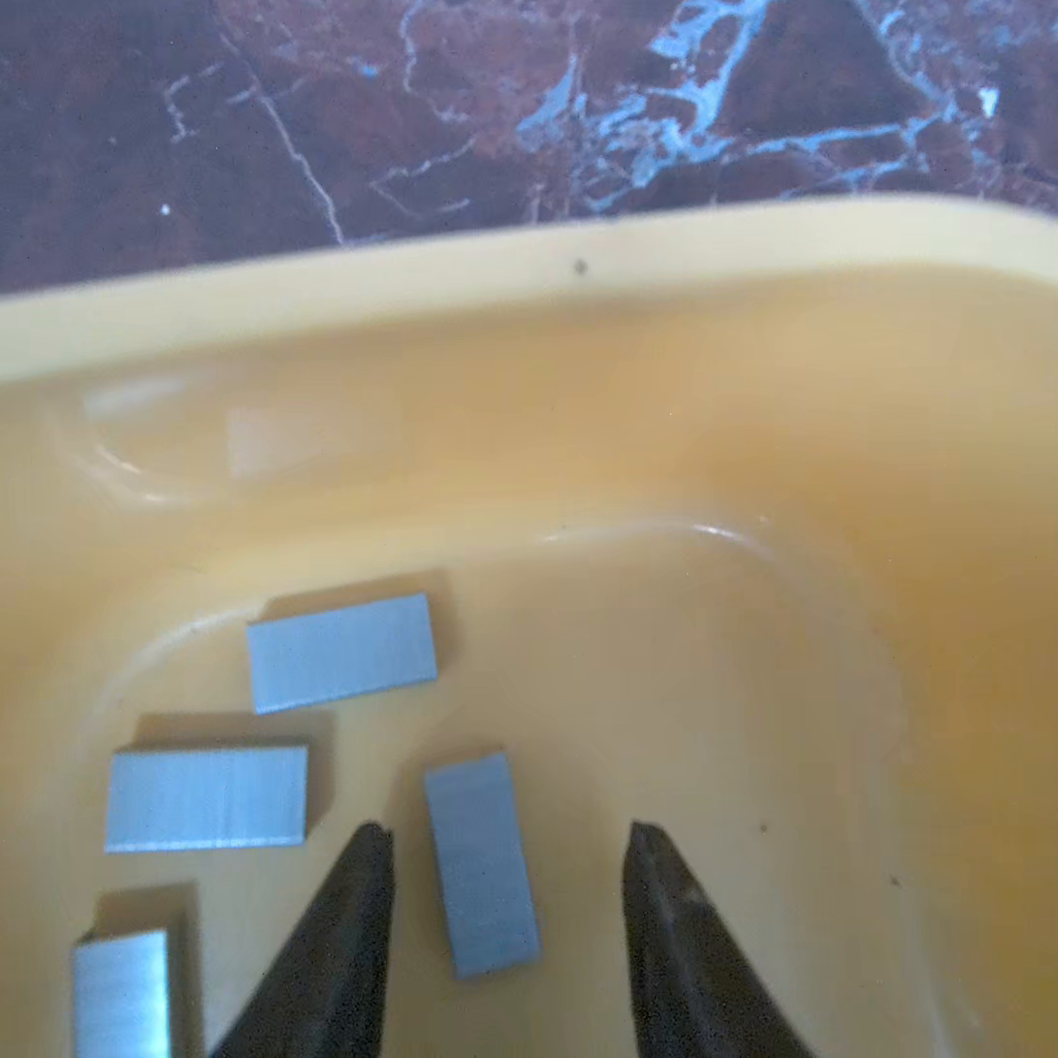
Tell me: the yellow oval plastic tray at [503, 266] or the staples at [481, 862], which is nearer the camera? The yellow oval plastic tray is closer to the camera.
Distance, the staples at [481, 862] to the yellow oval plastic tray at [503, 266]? Roughly 3 inches.
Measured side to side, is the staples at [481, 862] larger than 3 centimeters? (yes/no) no
